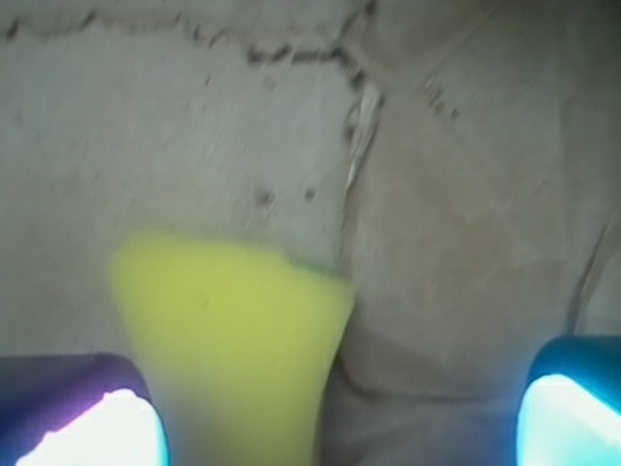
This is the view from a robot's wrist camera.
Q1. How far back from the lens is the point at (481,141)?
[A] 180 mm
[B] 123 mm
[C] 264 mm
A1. B

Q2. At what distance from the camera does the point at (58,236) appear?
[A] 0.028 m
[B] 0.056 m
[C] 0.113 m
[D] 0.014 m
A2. C

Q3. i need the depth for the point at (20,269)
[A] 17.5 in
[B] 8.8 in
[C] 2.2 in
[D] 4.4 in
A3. D

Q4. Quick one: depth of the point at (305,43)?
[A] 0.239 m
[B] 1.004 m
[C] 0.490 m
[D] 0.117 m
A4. D

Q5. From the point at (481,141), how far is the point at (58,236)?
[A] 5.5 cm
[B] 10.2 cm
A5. B

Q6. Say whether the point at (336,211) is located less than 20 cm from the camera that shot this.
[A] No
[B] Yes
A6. B

